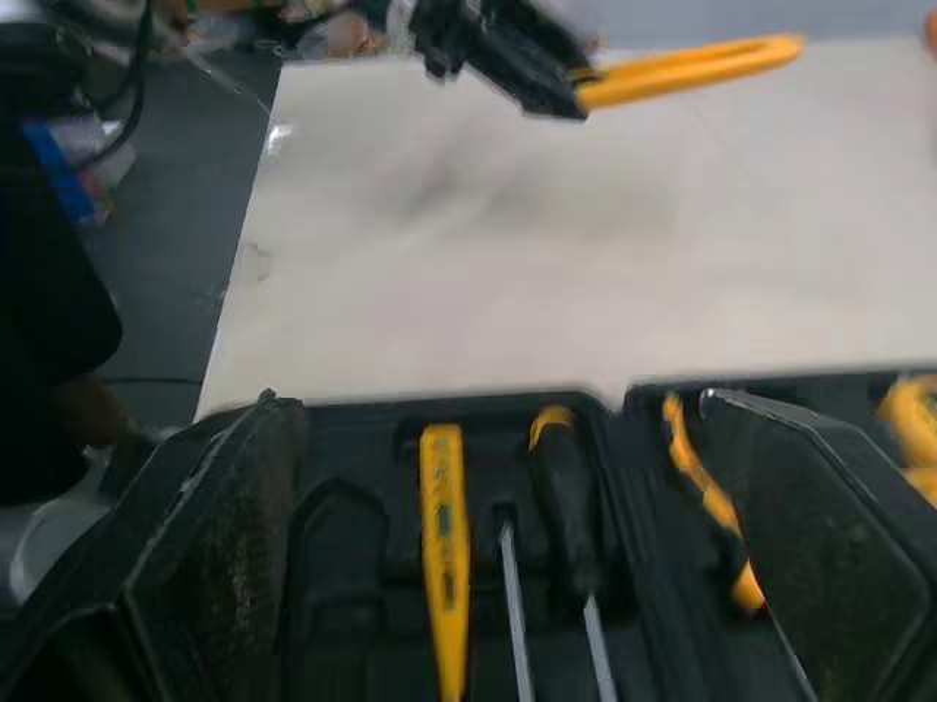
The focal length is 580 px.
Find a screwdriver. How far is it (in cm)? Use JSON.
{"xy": [441, 442], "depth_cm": 24.7}
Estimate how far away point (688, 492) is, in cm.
23.6
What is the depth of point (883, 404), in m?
0.263
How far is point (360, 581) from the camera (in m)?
0.223
